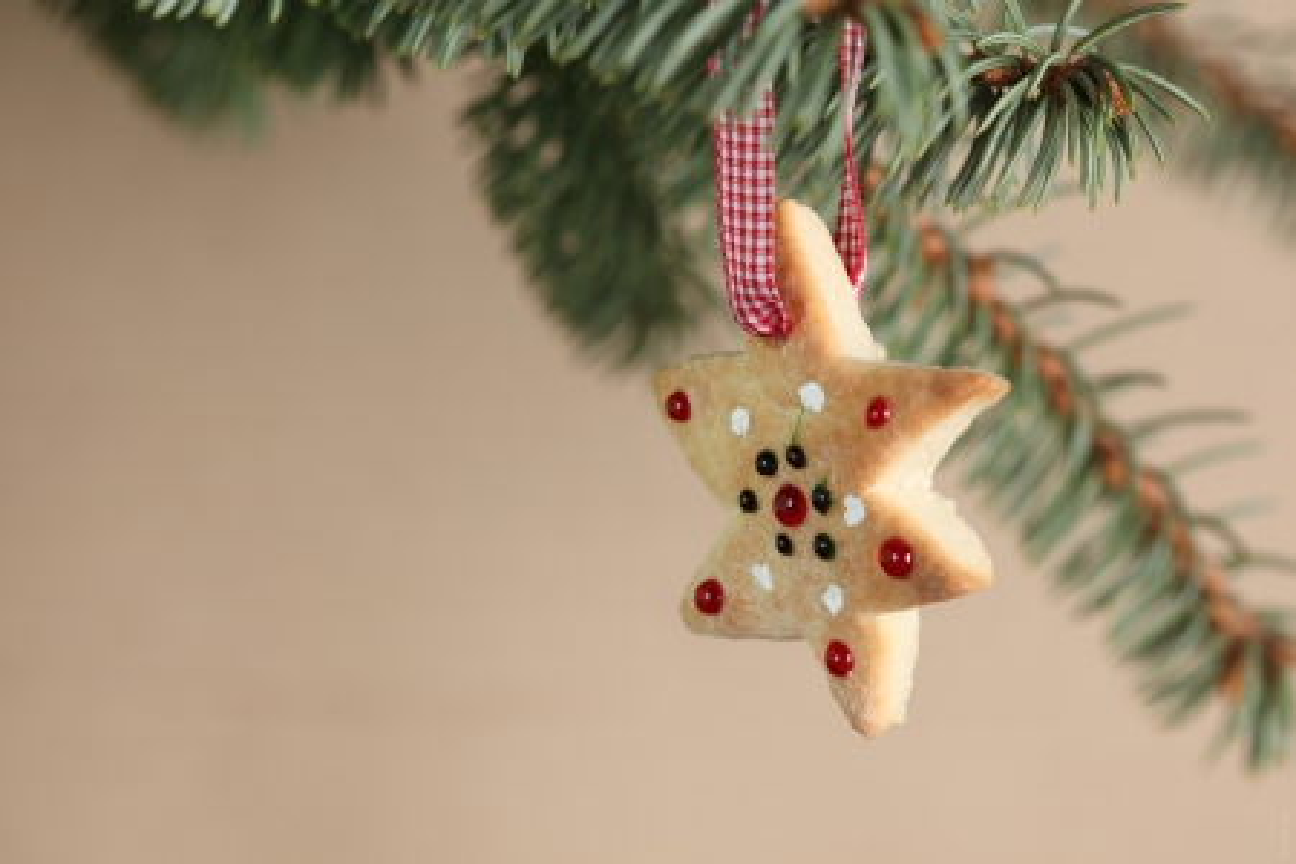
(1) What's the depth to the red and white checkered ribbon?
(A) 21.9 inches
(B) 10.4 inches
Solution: B
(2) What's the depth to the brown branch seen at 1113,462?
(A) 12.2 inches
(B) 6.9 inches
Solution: A
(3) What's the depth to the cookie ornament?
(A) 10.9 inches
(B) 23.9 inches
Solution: A
